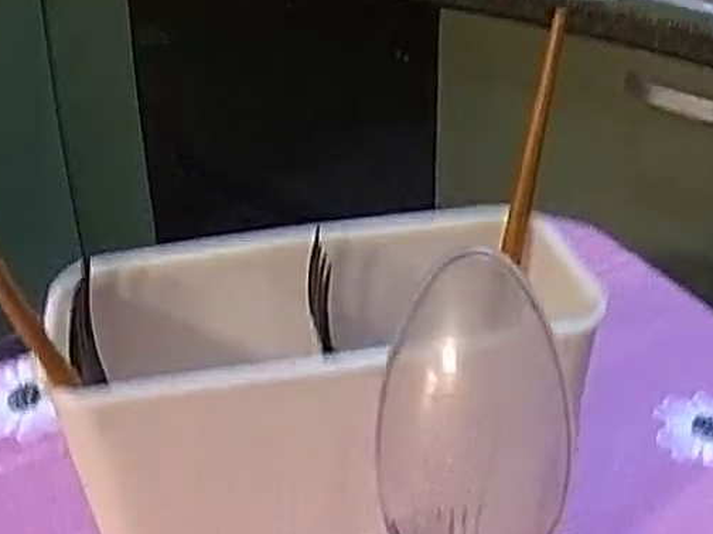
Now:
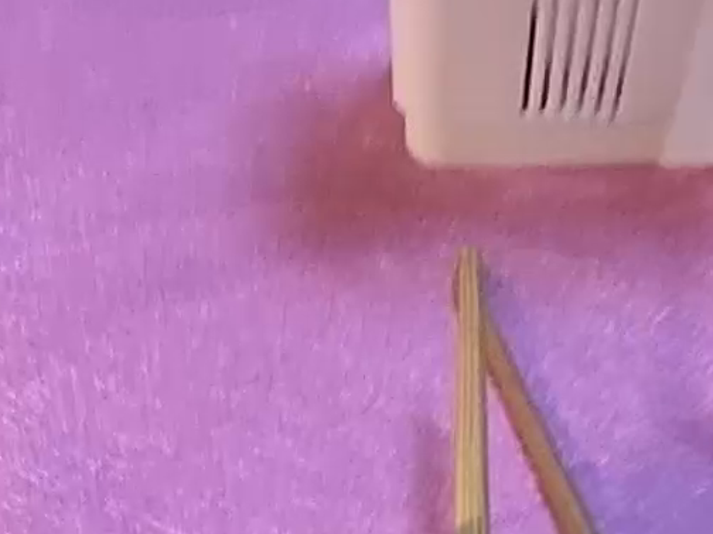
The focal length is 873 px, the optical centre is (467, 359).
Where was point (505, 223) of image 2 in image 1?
out of view
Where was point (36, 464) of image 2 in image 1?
out of view
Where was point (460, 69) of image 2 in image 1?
out of view
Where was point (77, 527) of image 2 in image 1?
out of view
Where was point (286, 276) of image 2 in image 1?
out of view
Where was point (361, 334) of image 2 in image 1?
out of view
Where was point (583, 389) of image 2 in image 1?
out of view
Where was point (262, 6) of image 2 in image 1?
out of view
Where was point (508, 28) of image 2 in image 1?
out of view
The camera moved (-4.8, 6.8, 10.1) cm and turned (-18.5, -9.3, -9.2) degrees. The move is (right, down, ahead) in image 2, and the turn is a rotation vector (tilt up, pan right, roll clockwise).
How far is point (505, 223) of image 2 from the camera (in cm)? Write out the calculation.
Match in image 1: out of view, so can't triangulate
Depth ≈ 21.1 cm
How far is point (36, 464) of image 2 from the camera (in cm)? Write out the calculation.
Match in image 1: out of view, so can't triangulate
Depth ≈ 17.0 cm
